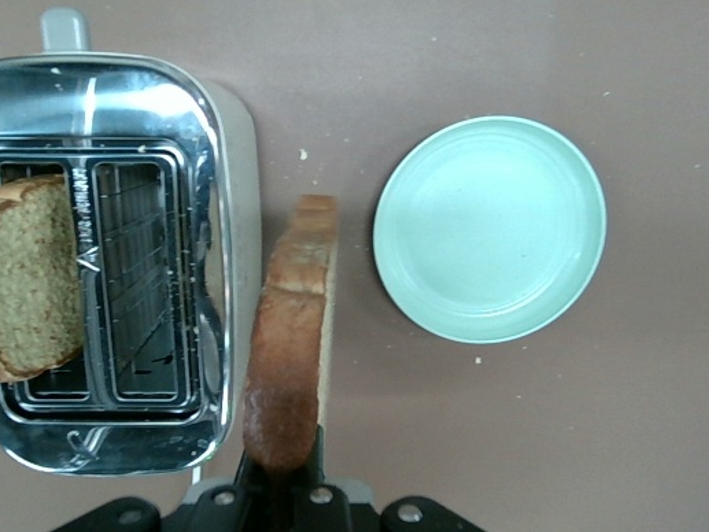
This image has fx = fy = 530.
Please work out how wide the pale mint-green plate is.

The pale mint-green plate: about 19.9 cm.

How far is the pale mint-green plate from where the picture was taken?

47.1 cm.

Give me the direct distance from the pale mint-green plate at (490, 229) to the brown bread slice at (13, 279).

It comes to 37.0 cm.

